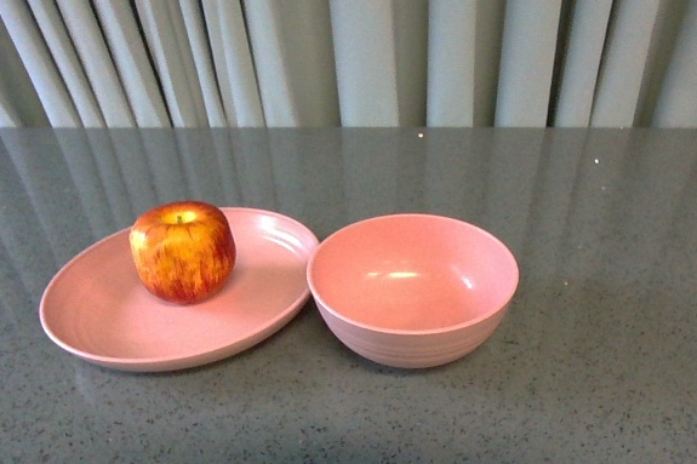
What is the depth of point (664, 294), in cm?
36.7
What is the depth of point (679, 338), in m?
0.329
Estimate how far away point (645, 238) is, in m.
0.440
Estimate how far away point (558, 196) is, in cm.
51.7
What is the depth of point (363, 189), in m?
0.532
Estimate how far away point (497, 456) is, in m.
0.252
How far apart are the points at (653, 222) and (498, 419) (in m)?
0.311
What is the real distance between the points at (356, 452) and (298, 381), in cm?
6.5
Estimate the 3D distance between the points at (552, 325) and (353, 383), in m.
0.151
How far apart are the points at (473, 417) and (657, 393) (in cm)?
12.0
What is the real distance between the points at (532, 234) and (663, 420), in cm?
21.5
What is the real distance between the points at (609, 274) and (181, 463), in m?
0.341
